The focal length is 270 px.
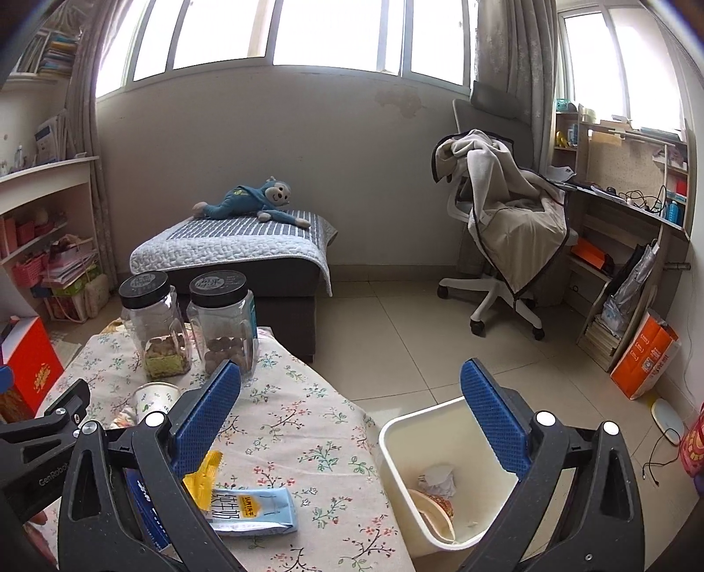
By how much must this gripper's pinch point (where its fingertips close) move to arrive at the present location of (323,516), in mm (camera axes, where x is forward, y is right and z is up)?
(91, -34, -217)

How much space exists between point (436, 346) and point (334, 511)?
0.79 m

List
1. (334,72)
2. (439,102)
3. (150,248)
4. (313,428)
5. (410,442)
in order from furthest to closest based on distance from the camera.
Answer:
(439,102), (334,72), (150,248), (410,442), (313,428)

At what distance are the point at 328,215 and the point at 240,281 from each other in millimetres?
910

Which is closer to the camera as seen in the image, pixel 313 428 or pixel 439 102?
pixel 313 428

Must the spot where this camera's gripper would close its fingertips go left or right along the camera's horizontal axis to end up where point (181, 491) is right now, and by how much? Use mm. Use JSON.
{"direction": "left", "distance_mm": 40}

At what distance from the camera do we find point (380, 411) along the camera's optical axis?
2.227ft

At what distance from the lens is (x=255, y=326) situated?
17.30 inches

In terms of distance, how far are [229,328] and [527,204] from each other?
111.0 centimetres

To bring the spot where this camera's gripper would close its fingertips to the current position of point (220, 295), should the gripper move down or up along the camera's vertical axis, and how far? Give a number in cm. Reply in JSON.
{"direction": "up", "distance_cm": 2.5}

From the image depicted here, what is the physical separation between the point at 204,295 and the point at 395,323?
831 millimetres

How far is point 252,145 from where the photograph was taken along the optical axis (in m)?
1.01

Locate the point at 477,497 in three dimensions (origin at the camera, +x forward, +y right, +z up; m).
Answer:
(0.383, 0.252, -0.425)

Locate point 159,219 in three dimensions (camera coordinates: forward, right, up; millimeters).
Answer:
(1039, -929, 329)

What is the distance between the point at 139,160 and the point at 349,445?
1.42 metres

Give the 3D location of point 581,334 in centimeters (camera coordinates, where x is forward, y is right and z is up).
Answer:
(92.8, 107.8, -22.2)

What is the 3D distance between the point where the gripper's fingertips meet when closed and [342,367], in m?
0.72

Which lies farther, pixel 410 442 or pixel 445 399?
pixel 445 399

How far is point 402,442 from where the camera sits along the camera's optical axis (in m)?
0.37

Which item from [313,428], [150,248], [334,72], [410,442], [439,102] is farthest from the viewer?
[439,102]

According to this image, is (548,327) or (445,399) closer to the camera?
(445,399)

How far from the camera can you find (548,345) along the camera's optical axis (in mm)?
952

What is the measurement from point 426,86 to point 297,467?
1.48 meters

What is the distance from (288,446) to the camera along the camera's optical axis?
304mm

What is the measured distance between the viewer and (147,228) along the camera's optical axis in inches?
40.82

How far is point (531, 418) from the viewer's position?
0.209 ft

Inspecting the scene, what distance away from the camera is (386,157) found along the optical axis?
1.16m
